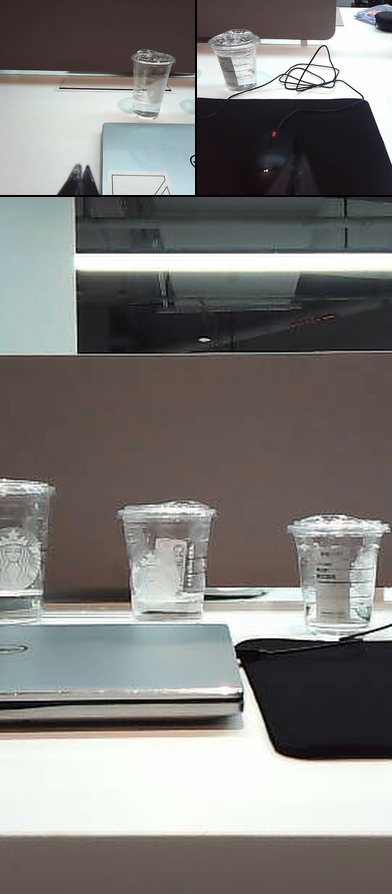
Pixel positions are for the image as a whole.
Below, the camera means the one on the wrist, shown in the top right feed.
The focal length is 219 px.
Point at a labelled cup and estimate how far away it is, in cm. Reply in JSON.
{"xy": [236, 59], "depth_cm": 42.0}
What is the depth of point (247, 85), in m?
0.460
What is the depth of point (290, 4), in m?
0.668
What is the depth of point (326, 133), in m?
0.346
